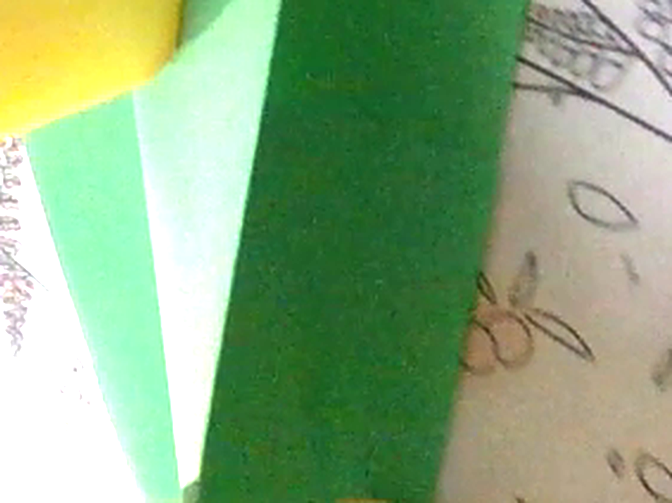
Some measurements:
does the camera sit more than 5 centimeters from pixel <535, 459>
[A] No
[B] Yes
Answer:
B
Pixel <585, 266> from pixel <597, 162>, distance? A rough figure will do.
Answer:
1 centimeter
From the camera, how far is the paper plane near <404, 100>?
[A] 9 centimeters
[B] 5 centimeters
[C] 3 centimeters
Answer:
A
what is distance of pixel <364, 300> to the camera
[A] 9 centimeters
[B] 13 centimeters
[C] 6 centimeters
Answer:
A
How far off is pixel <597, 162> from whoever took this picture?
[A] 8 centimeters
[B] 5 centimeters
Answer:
A
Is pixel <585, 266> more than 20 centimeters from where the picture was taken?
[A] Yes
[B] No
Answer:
B
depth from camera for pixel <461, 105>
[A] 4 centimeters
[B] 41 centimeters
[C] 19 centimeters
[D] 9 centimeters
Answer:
D
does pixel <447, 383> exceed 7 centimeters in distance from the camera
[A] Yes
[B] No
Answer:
A
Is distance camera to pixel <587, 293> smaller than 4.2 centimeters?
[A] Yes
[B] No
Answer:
B
